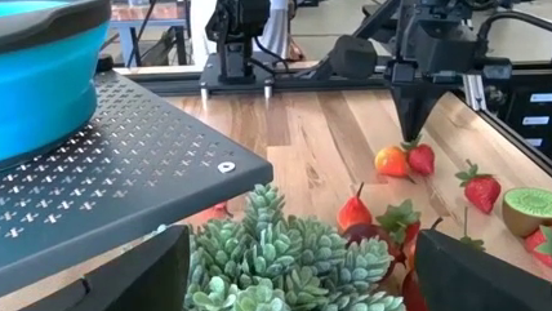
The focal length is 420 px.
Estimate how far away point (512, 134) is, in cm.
58.1
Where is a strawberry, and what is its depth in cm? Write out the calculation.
Location: (480, 185)
Endpoints: (468, 199), (488, 174)
Span in the image = √((488 − 468)² + (199 − 174)²) = 32 px
True span ≈ 3.2 cm
Depth = focal length × true span ÷ span in the image = 420 × 3.2 ÷ 32 = 42.0 cm
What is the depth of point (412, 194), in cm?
45.5
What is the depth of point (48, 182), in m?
0.22
